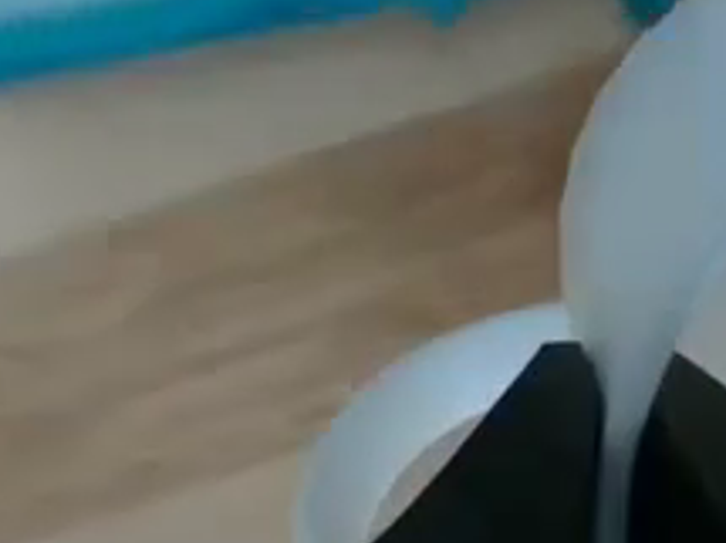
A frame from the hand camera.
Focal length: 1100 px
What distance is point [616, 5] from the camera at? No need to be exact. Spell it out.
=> seventeen centimetres
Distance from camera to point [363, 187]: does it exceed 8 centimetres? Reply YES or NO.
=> YES
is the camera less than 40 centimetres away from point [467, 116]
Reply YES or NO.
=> YES
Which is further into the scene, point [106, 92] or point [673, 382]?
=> point [106, 92]
